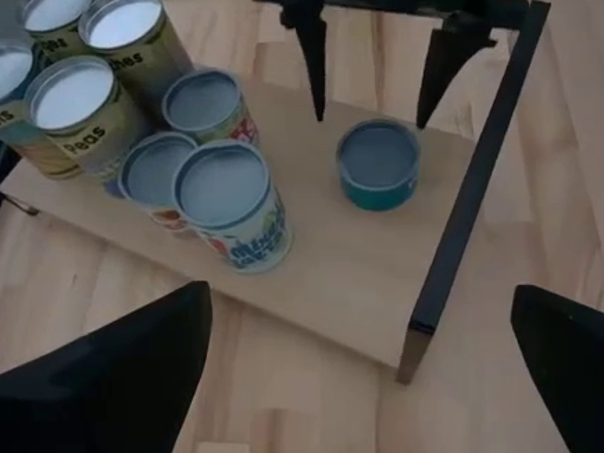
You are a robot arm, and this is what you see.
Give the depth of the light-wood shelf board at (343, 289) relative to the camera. 326 millimeters.
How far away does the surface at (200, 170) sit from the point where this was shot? 298 millimeters.
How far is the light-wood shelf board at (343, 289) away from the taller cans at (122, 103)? 210 millimeters.
